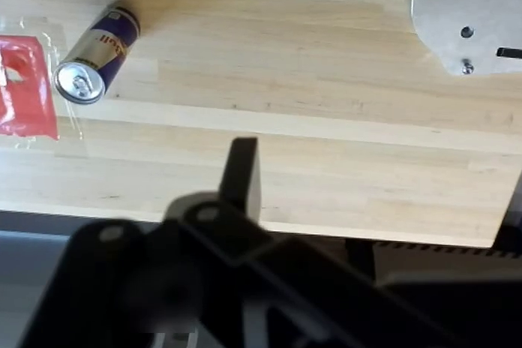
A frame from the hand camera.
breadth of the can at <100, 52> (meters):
0.049
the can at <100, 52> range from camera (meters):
0.544
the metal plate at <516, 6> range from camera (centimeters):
61.8
